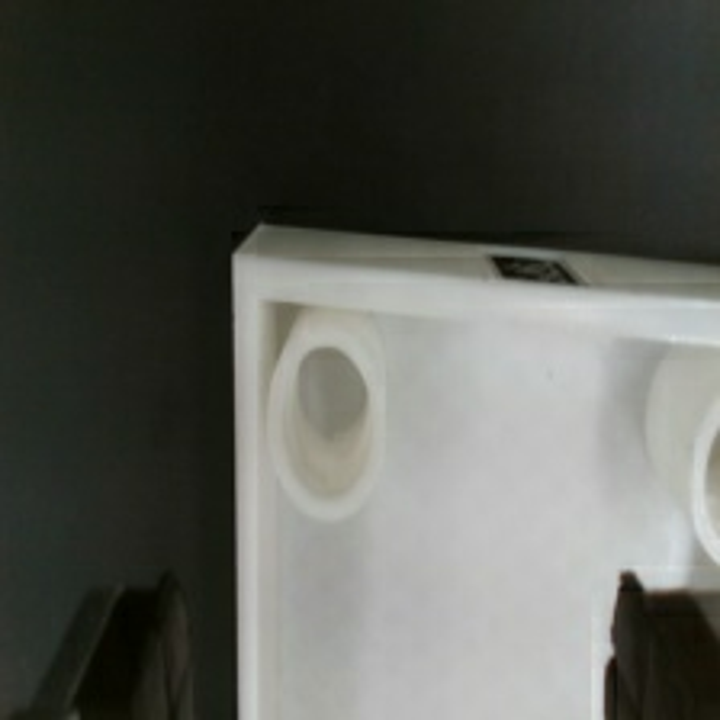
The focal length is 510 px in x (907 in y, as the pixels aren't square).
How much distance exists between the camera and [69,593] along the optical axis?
0.590 feet

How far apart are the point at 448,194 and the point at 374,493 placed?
0.196 feet

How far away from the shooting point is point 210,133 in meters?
0.153

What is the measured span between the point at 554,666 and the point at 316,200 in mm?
122

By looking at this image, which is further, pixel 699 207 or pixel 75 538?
pixel 75 538

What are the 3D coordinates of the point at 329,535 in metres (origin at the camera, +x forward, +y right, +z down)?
(0.172, -0.012, 0.035)

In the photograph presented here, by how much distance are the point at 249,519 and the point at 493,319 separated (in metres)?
0.081

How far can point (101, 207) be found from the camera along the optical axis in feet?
0.519

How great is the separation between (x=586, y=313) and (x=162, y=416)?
131 mm

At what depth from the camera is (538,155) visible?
0.151 m

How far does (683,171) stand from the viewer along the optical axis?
15.0cm

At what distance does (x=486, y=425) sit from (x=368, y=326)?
0.046 m

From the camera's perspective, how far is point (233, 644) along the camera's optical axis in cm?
18.0

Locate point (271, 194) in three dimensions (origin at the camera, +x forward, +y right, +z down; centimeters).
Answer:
(15.5, -2.9, -2.8)

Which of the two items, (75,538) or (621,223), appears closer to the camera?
(621,223)

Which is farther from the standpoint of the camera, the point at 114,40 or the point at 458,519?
the point at 458,519

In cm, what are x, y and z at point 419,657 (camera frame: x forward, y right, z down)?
(18.0, 1.9, 6.0)

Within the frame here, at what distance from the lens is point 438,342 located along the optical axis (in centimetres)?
16.0

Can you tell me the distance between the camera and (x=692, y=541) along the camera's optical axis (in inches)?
6.61

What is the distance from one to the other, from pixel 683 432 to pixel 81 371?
182 millimetres

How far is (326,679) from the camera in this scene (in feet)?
0.599
